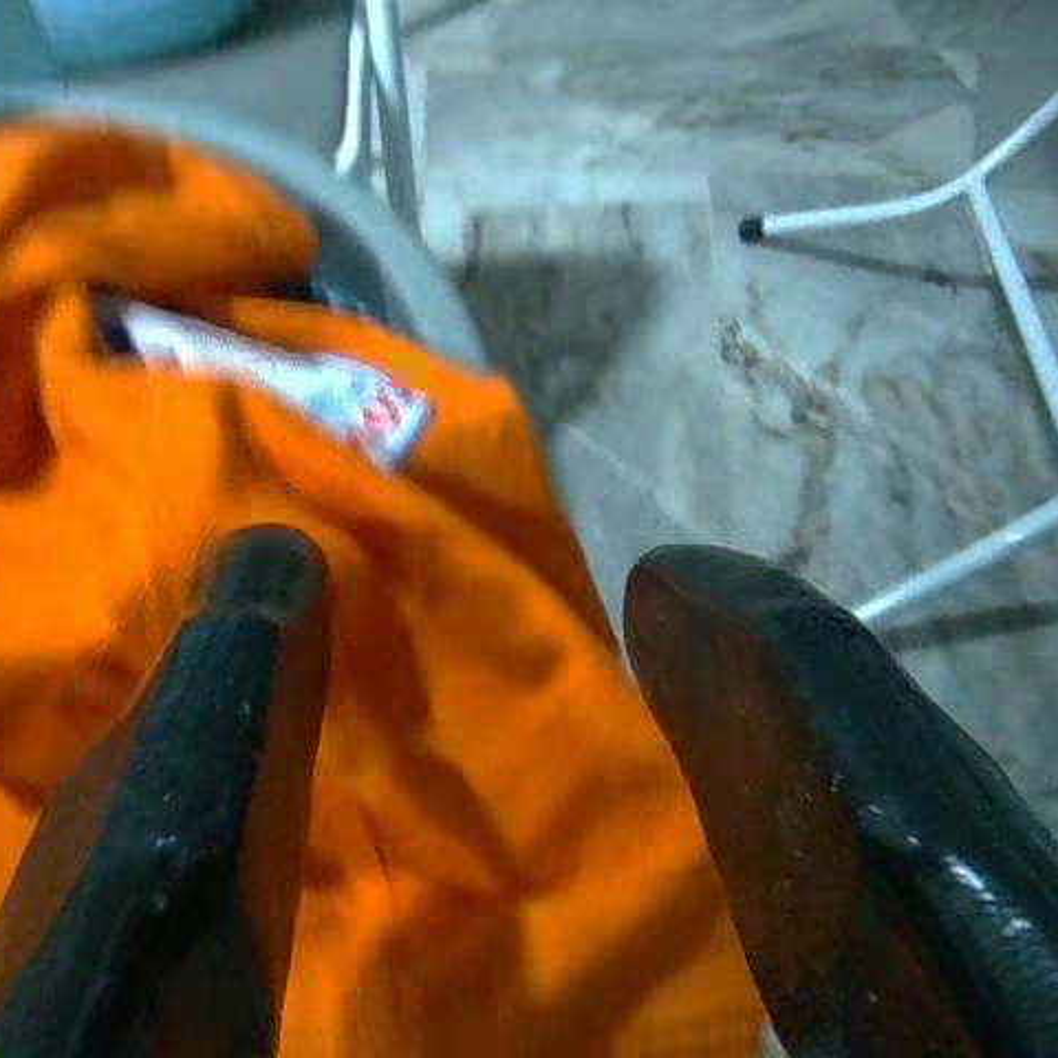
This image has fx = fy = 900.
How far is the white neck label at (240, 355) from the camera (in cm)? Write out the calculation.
Physical size ≈ 5.4 cm
Endpoints: (115, 300), (421, 435)
Apparent size = √((421 − 115)² + (435 − 300)²) = 334 px
Distance = focal length × physical size ÷ apparent size = 900 × 5.4 ÷ 334 = 14.6 cm
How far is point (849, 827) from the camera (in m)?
0.059
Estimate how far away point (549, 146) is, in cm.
120.7
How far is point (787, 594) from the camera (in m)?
0.078
